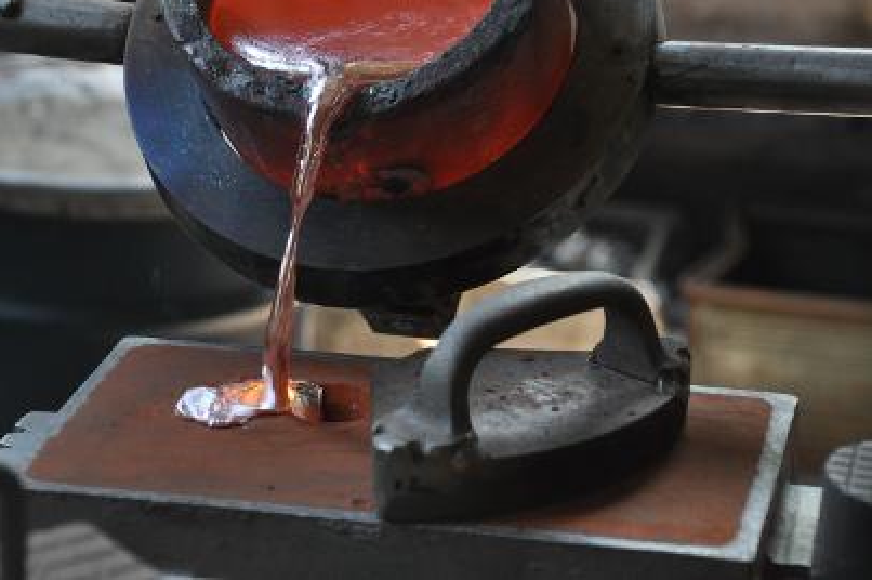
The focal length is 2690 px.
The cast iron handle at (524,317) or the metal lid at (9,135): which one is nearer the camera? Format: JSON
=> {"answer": "cast iron handle"}
